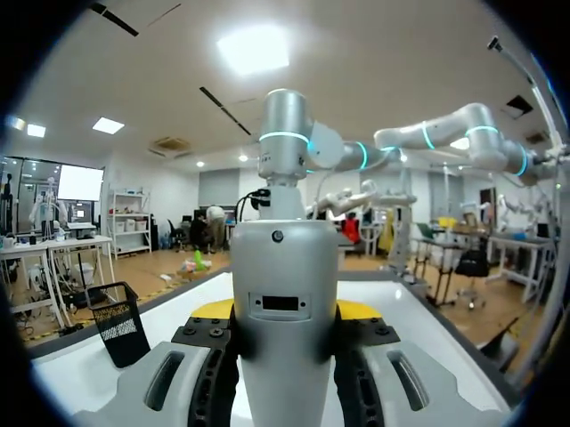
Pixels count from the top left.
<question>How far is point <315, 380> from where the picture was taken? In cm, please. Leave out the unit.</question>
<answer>7.1</answer>
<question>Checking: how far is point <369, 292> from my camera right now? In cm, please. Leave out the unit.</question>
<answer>46.7</answer>
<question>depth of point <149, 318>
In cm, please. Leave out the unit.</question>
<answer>25.8</answer>
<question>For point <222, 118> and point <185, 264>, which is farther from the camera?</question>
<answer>point <222, 118></answer>
